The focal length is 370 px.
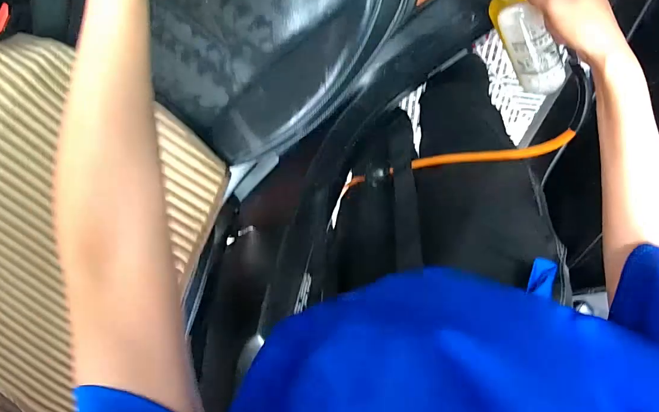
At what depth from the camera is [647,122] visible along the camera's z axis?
0.210 metres

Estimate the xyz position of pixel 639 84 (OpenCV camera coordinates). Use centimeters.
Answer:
(24.2, -10.6, 20.7)

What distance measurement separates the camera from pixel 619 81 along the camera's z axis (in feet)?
0.690

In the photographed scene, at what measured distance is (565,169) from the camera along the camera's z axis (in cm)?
52.4

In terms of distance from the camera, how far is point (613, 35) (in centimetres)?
20.8

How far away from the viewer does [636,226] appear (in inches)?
8.59

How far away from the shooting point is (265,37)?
37.7 cm

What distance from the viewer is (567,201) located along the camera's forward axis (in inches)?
20.88

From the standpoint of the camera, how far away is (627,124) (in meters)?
0.214

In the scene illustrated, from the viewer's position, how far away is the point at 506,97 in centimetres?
108.5
